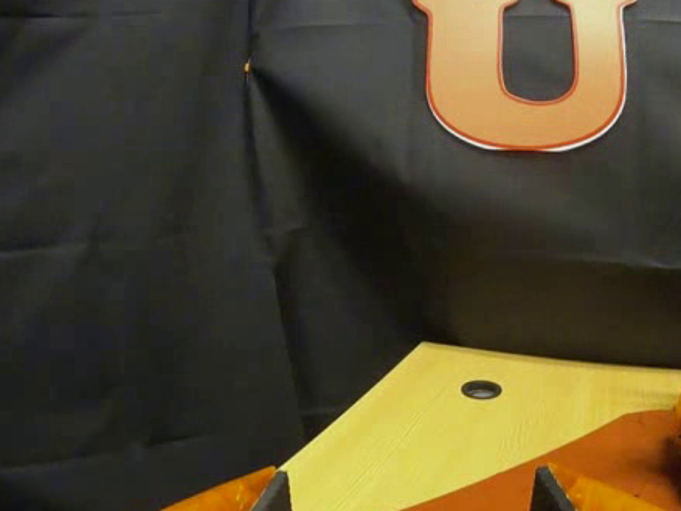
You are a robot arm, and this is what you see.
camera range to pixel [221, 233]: 72.7 centimeters
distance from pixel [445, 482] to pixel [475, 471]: 3.4 centimeters
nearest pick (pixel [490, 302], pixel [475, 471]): Pixel [475, 471]
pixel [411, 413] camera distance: 53.8 centimeters
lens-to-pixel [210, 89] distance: 68.6 centimeters
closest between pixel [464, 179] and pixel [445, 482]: Pixel [445, 482]
